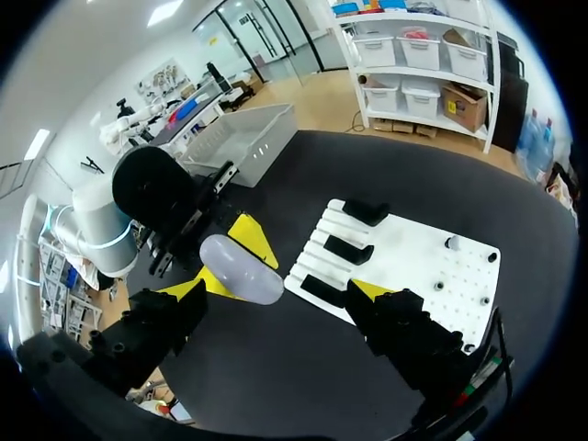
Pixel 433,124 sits 41 in from the camera.
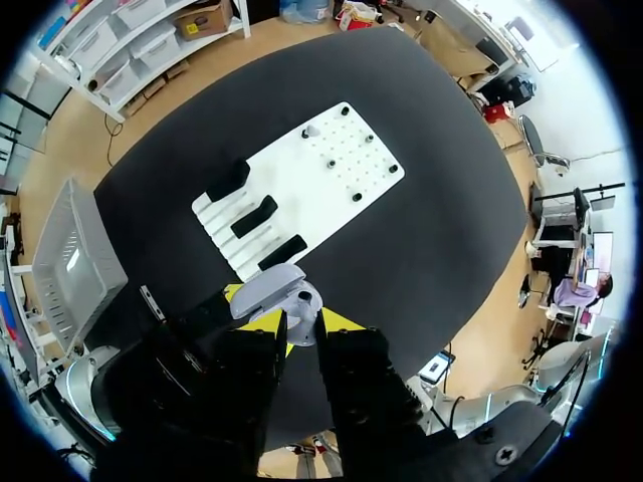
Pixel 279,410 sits 11 in from the camera.
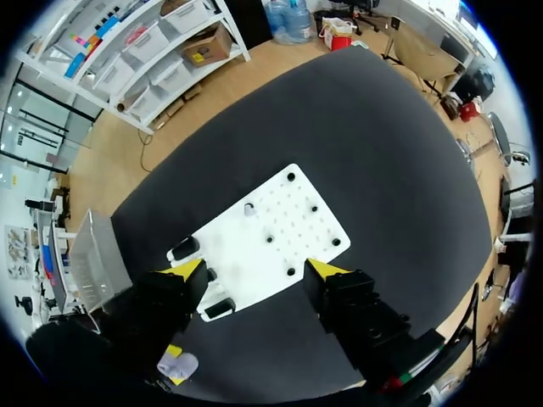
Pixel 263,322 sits 10 in from the camera.
